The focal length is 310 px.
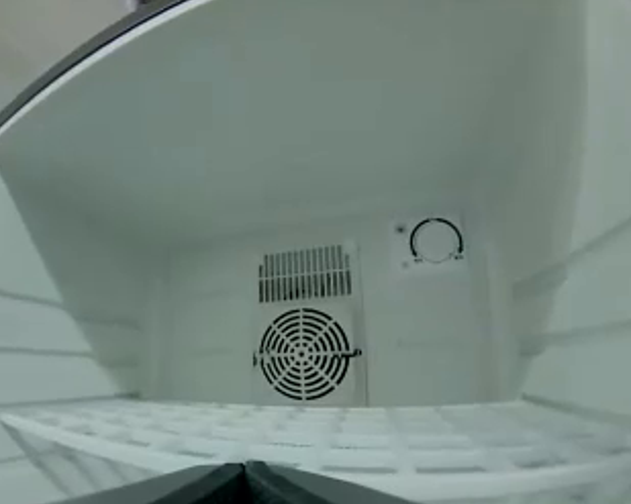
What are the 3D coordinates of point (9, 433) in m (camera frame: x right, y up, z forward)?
(-0.200, -0.114, 0.117)

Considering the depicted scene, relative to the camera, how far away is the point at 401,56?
0.147 meters

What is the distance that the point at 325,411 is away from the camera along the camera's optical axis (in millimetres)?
216

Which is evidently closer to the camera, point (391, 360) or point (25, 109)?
point (25, 109)

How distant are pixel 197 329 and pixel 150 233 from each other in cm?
11.0

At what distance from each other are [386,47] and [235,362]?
257mm

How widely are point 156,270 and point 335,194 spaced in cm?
20.2

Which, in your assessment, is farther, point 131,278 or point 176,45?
point 131,278

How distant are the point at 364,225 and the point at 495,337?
0.142m

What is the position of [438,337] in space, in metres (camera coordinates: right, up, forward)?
(0.100, -0.065, 0.241)

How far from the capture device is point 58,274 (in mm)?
191

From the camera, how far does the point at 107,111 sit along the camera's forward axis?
15.1cm

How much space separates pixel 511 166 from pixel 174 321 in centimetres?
31.8

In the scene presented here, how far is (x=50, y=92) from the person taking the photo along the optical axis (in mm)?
129

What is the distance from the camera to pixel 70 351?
188 mm

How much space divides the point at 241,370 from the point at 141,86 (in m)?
0.232

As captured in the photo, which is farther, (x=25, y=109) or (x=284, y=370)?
(x=284, y=370)

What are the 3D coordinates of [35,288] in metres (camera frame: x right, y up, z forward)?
(-0.204, -0.019, 0.169)

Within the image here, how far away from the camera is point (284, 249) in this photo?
29.0 centimetres

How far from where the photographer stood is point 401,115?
182 millimetres

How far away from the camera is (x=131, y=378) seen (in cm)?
24.4
